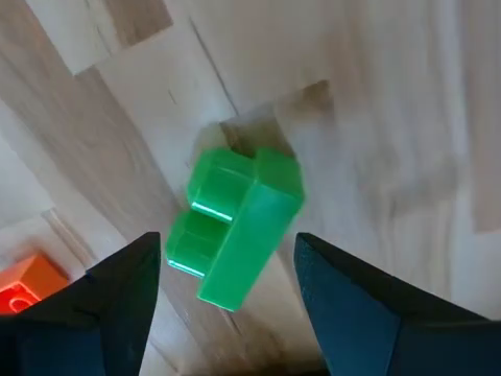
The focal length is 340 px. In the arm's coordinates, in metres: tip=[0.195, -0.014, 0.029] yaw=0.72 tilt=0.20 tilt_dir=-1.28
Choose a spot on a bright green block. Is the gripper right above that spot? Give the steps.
Bright green block: pixel (245, 194)
Where the gripper would land: (234, 226)
Offset right in the image: about 0.003 m
Offset up in the image: about 0.012 m
Image right, in the arm's axes = (cos(yaw), sin(yaw)) = (cos(0.72), sin(0.72)) = (0.752, 0.659)
Image up, in the arm's axes = (-sin(yaw), cos(yaw)) = (-0.659, 0.752)
Move = offset right * image right + offset up * image up = 0.003 * (0.752, 0.659) + 0.012 * (-0.659, 0.752) = (-0.006, 0.011) m
Goal = tip + move = (0.195, -0.014) + (-0.006, 0.011) = (0.189, -0.003) m
Distance to move = sqrt((-0.006)^2 + 0.011^2) = 0.013 m
Lined up (within 0.02 m)? 0.013 < 0.02, so yes
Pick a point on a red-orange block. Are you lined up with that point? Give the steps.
Red-orange block: pixel (31, 280)
Where the gripper would land: (234, 226)
Offset right in the image: about -0.097 m
Offset up in the image: about -0.048 m
Image right, in the arm's axes = (cos(yaw), sin(yaw)) = (cos(0.72), sin(0.72)) = (0.752, 0.659)
Image up, in the arm's axes = (-sin(yaw), cos(yaw)) = (-0.659, 0.752)
Move = offset right * image right + offset up * image up = -0.097 * (0.752, 0.659) + (-0.048) * (-0.659, 0.752) = (-0.041, -0.100) m
Goal = tip + move = (0.195, -0.014) + (-0.041, -0.100) = (0.154, -0.114) m
Distance to move = sqrt((-0.041)^2 + (-0.100)^2) = 0.108 m
Lined up (within 0.02 m)? 0.108 >= 0.02, so no
